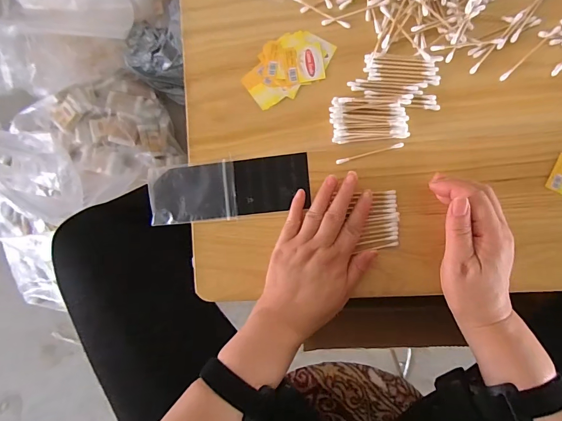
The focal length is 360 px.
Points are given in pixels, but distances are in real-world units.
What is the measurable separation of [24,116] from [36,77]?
0.334 feet

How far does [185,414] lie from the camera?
12.22 inches

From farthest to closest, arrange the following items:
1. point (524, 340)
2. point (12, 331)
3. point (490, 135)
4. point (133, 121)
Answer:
point (12, 331) > point (133, 121) > point (490, 135) > point (524, 340)

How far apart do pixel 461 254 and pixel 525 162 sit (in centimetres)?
14.8

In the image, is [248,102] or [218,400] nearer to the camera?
[218,400]

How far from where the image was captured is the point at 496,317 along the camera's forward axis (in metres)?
0.300

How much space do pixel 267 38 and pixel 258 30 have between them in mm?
13

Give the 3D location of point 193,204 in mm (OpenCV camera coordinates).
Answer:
(-98, -7, 416)

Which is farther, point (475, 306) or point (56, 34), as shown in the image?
point (56, 34)

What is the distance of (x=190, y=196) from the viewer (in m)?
0.416

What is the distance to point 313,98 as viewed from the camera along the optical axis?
1.288ft

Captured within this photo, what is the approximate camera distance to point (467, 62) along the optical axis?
366mm

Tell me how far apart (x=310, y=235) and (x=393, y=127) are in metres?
0.140

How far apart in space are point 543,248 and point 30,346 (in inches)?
47.64

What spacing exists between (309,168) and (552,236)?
264mm

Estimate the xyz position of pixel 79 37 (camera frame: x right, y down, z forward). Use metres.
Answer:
(-0.510, -0.440, 0.961)

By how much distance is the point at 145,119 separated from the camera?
89.4cm

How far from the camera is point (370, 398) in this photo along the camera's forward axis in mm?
465

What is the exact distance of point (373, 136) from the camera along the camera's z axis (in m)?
0.379

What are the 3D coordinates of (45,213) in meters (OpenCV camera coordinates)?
(-0.361, 0.004, 0.585)

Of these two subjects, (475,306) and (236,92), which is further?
(236,92)

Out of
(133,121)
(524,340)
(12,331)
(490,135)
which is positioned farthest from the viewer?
(12,331)

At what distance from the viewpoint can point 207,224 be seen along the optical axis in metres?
0.413
